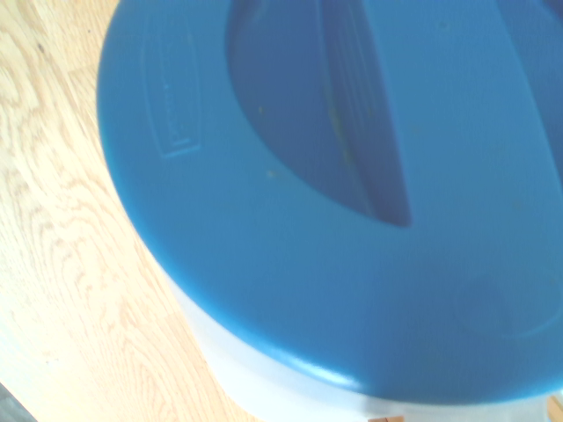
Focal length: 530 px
How far does the camera sit from the point at (106, 360)?
=> 43.9cm
Please identify which of the point at (53, 120) and the point at (107, 288) is nearest the camera.
=> the point at (53, 120)
Calculate the distance from the point at (128, 379) to the point at (53, 120).
=> 24.3cm
The point at (128, 379) vs the point at (5, 158), which is nearer the lens?
=> the point at (5, 158)
How far is the point at (22, 369) from me, looking through this camera?
=> 42.2cm
How far away does the point at (135, 320) sit from the point where this was shot?
=> 42.1cm
